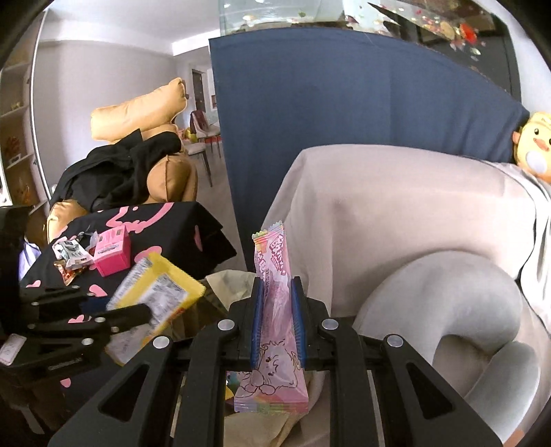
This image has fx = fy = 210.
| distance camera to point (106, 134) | 0.843 metres |
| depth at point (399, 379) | 0.046 metres |
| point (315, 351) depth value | 0.067 metres |
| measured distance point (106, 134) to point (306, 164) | 1.261 metres |
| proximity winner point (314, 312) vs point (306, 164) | point (314, 312) |
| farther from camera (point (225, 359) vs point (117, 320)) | point (117, 320) |
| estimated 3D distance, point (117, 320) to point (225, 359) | 0.114 metres |
